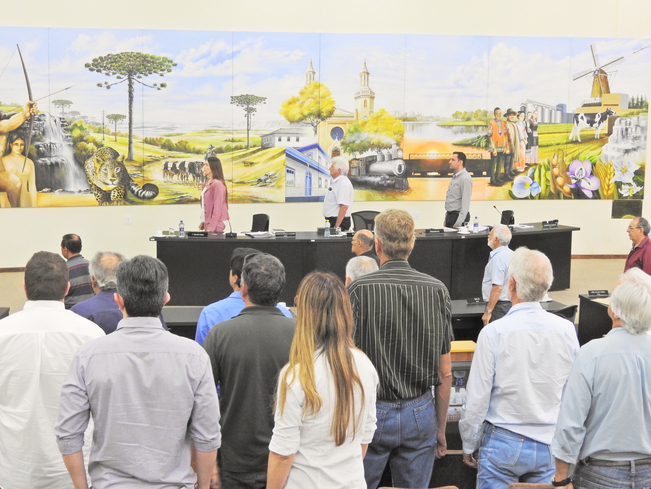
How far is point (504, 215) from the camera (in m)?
15.58
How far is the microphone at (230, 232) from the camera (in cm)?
1475.7
